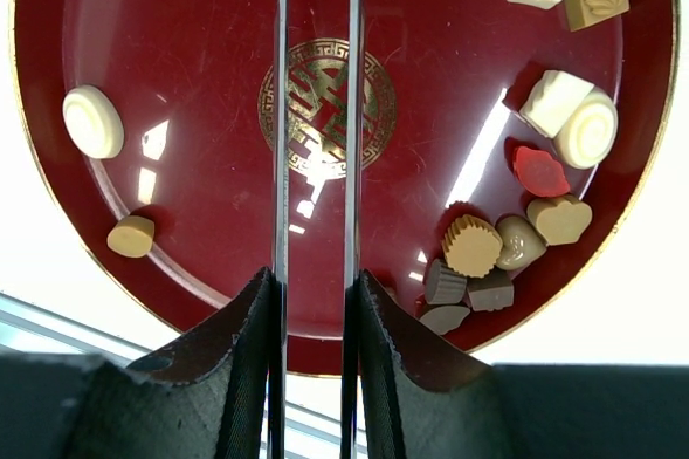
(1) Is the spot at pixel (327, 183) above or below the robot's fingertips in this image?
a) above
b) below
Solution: a)
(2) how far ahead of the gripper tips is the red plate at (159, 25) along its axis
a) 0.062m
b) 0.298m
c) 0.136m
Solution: c)
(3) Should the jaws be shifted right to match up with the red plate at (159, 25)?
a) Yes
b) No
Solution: b)
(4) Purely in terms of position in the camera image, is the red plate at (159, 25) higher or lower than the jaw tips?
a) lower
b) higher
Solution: b)
